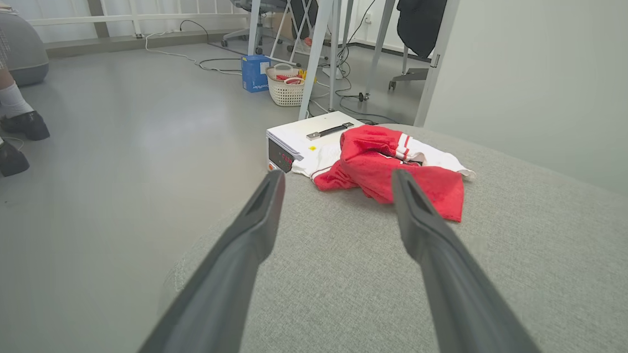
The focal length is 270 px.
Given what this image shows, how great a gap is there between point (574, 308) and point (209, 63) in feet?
7.83

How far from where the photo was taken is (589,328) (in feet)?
0.68

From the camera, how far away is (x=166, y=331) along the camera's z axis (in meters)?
0.06

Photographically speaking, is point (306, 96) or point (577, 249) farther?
point (306, 96)

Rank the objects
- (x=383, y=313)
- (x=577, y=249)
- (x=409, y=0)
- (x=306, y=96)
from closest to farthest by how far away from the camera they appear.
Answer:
(x=383, y=313) → (x=577, y=249) → (x=306, y=96) → (x=409, y=0)

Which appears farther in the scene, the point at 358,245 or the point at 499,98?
the point at 499,98

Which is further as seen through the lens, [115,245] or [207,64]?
[207,64]

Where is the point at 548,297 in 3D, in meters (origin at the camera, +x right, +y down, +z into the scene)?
(0.208, 0.109, 0.229)

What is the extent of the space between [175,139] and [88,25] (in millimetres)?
1728

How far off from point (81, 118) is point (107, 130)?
207 mm

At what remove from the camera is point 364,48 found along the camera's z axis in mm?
3055

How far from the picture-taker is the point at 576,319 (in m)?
0.21

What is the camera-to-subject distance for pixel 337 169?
0.34 meters

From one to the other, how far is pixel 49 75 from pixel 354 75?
6.888 ft

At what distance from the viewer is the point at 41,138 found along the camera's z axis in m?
1.07

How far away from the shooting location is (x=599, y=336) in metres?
0.20

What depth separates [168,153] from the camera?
1.08 metres

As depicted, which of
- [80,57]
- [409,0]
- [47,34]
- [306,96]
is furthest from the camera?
[80,57]

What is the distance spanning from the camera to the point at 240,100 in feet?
5.06

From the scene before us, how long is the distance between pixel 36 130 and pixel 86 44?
4.675 feet

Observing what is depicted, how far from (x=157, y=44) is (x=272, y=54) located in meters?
1.04

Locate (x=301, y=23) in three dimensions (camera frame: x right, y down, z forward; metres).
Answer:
(-0.109, -1.321, 2.253)

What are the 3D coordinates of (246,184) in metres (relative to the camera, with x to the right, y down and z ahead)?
(-0.232, 0.026, 0.949)
